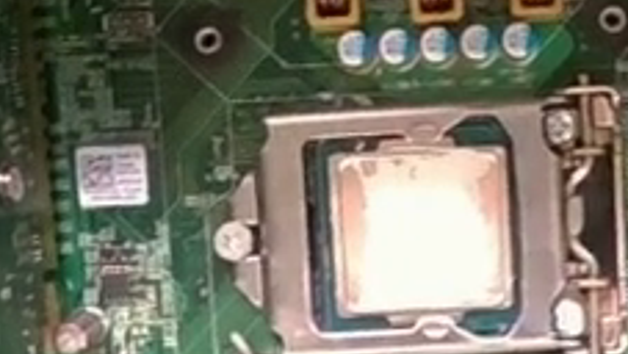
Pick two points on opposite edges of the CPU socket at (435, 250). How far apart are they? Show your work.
Physical size ≈ 7.3 cm
Opposite edges: (235, 269), (624, 234)
Size in the image = √((624 - 235)² + (269 - 234)²) = 391 px
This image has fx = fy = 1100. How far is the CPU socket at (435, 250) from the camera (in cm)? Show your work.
Depth = focal length · physical size / size in the image = 1100 · 7.3 / 391 = 20.5 cm
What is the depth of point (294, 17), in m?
0.203
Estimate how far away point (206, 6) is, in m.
0.202
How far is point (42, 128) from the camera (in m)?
0.200
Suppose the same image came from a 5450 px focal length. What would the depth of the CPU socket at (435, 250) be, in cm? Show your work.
Depth = focal length · physical size / size in the image = 5450 · 7.3 / 391 = 101.8 cm
